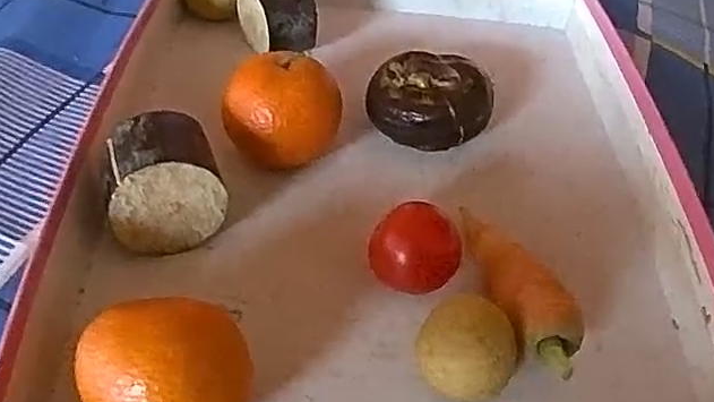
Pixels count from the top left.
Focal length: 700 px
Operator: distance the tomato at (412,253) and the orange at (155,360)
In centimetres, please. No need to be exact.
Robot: 8 centimetres
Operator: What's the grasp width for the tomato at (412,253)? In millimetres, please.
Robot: 24 millimetres
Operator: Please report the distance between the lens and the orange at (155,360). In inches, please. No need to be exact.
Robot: 5 inches
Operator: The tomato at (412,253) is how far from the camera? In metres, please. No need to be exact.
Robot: 0.19 metres
